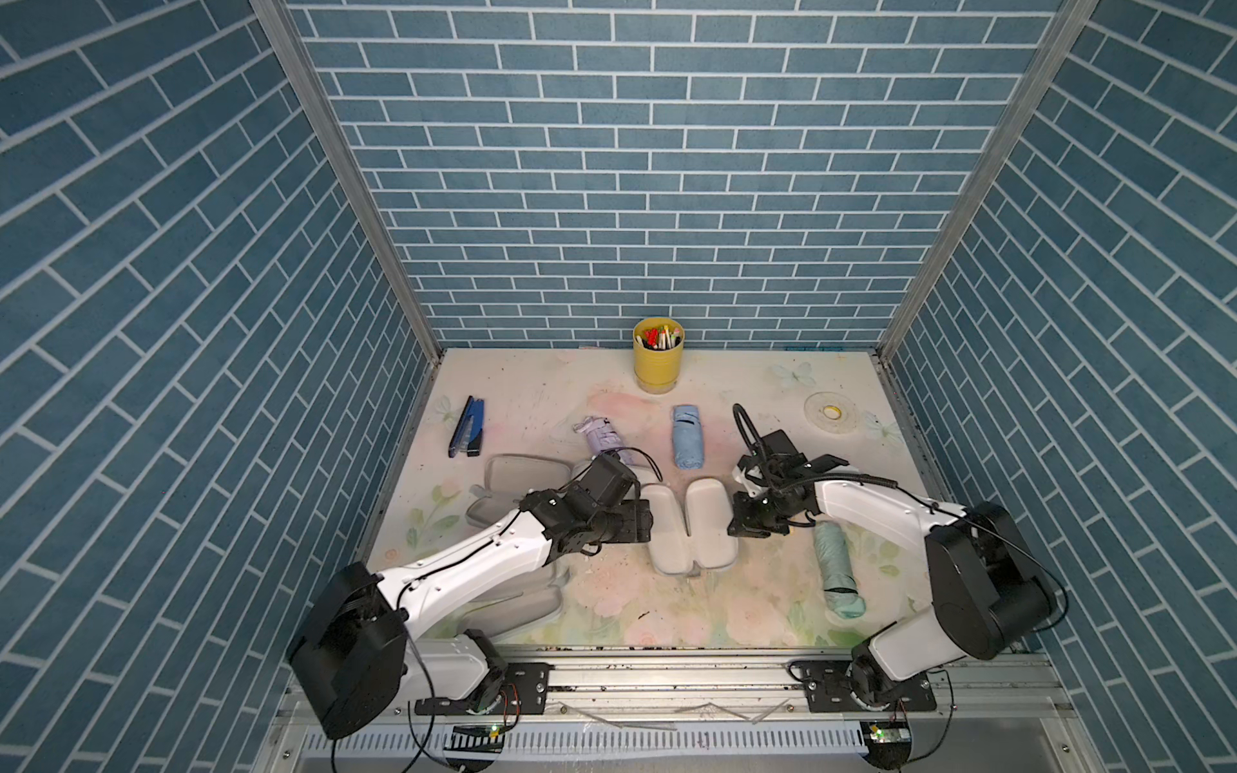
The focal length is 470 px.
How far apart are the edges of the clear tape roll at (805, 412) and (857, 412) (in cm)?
11.9
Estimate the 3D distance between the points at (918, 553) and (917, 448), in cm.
68.4
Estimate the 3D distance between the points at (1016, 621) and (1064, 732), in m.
0.494
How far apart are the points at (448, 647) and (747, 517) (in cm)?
47.6
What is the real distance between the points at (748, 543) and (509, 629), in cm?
45.4
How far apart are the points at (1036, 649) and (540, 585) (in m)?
0.860
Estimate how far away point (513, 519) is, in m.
0.544
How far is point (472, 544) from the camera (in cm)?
50.9
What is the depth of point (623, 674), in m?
0.771
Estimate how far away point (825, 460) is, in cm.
67.7
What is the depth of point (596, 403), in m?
1.134
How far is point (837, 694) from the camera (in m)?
0.745
